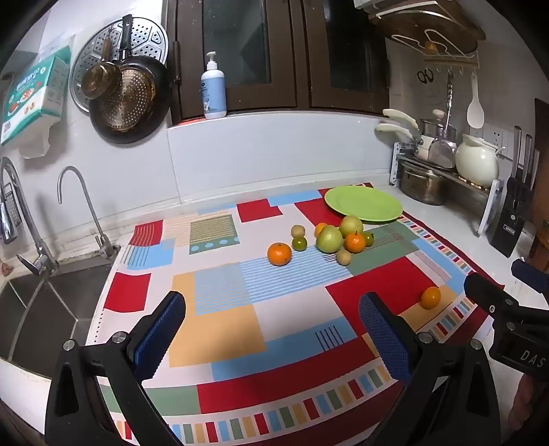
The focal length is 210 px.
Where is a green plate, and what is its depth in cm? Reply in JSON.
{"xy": [366, 203], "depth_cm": 54.8}
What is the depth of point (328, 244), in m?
0.363
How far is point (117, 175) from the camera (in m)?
0.435
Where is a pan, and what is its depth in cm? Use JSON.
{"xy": [134, 110], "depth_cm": 34.0}
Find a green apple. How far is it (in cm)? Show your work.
Pixel: (330, 239)
Opposite edges: (323, 252), (336, 228)
Apparent size = √((336 − 323)² + (252 − 228)²) = 27 px
Real size ≈ 5.0 cm
Distance = focal length × real size / apparent size = 210 × 5.0 / 27 = 38.9 cm
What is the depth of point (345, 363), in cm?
20.3
